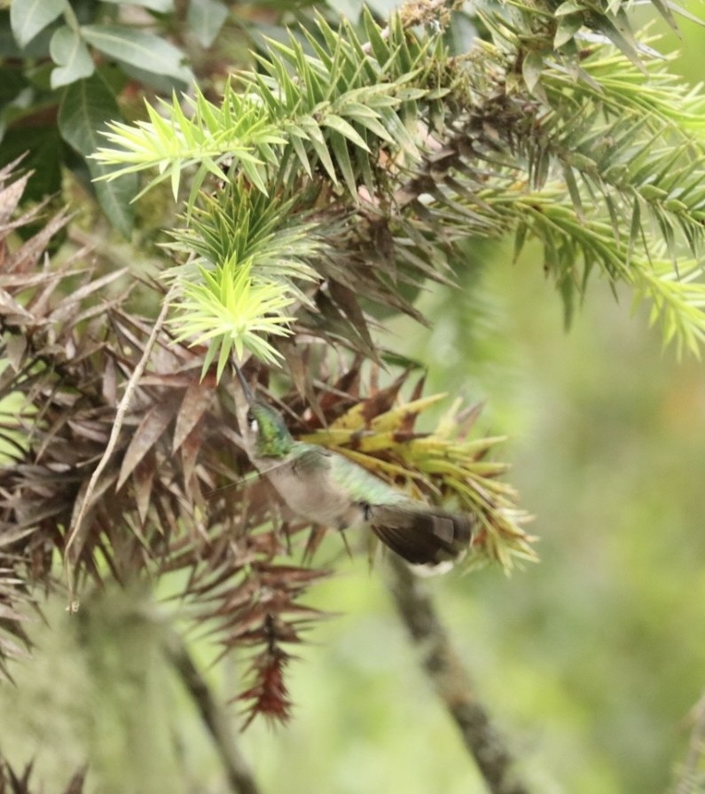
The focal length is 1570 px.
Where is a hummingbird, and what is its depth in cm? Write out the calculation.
Position in the image: (351, 493)
Edges: (248, 426), (461, 557)
Apparent size = sqrt((461 - 248)**2 + (557 - 426)**2) = 250 px
True size ~ 8.7 cm
Depth = focal length * true size / apparent size = 1570 * 8.7 / 250 = 54.6 cm
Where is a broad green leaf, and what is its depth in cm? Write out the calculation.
Position in the image: (86, 138)
Edges: (75, 82), (127, 236)
Apparent size = sqrt((127 - 75)**2 + (236 - 82)**2) = 163 px
True size ~ 6.4 cm
Depth = focal length * true size / apparent size = 1570 * 6.4 / 163 = 61.6 cm
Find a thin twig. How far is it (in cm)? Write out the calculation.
Position in the image: (112, 444)
Edges: (69, 607), (173, 285)
Apparent size = sqrt((173 - 69)**2 + (607 - 285)**2) = 338 px
True size ~ 10.7 cm
Depth = focal length * true size / apparent size = 1570 * 10.7 / 338 = 49.7 cm
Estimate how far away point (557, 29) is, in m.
0.493
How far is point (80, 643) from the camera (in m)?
0.817
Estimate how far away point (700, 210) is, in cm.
51.6
